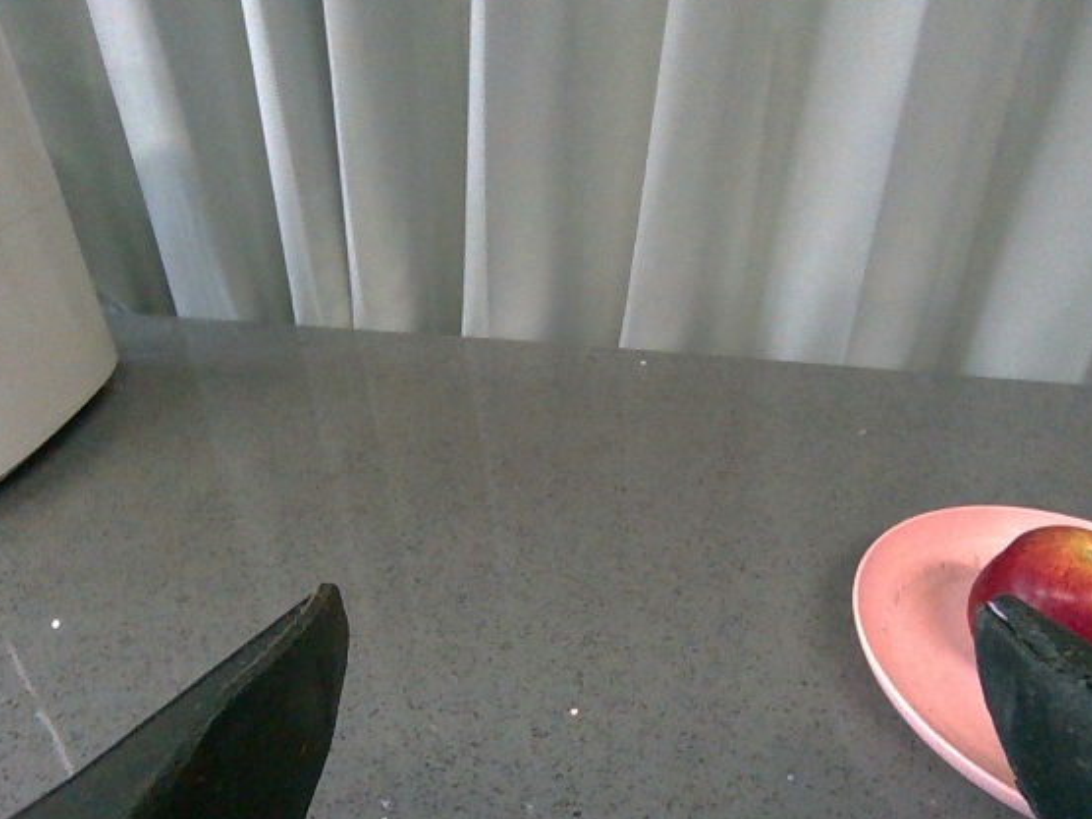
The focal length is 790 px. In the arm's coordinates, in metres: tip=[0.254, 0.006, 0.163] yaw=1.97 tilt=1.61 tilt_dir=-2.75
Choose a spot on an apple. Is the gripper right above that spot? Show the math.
Apple: pixel (1067, 582)
Going straight down, the gripper lands: below the image
Offset right in the image ≈ 0.227 m
Offset up in the image ≈ 0.217 m
Image right, in the arm's axes = (cos(yaw), sin(yaw)) = (cos(1.97), sin(1.97)) = (-0.389, 0.921)
Image up, in the arm's axes = (-sin(yaw), cos(yaw)) = (-0.921, -0.389)
Move = offset right × image right + offset up × image up = 0.227 × (-0.389, 0.921) + 0.217 × (-0.921, -0.389) = (-0.288, 0.125) m
Target = tip + move = (0.254, 0.006) + (-0.288, 0.125) = (-0.034, 0.131) m
Distance to move = √((-0.288)² + 0.125²) = 0.314 m
Lined up (within 0.02 m)? 0.314 ≥ 0.02, so no
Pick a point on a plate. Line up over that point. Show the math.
Plate: pixel (908, 629)
Going straight down, the gripper lands: below the image
Offset right in the image ≈ 0.179 m
Offset up in the image ≈ 0.254 m
Image right, in the arm's axes = (cos(yaw), sin(yaw)) = (cos(1.97), sin(1.97)) = (-0.389, 0.921)
Image up, in the arm's axes = (-sin(yaw), cos(yaw)) = (-0.921, -0.389)
Move = offset right × image right + offset up × image up = 0.179 × (-0.389, 0.921) + 0.254 × (-0.921, -0.389) = (-0.304, 0.066) m
Target = tip + move = (0.254, 0.006) + (-0.304, 0.066) = (-0.050, 0.072) m
Distance to move = √((-0.304)² + 0.066²) = 0.311 m
Lined up before the move (within 0.02 m)? 0.311 ≥ 0.02, so no
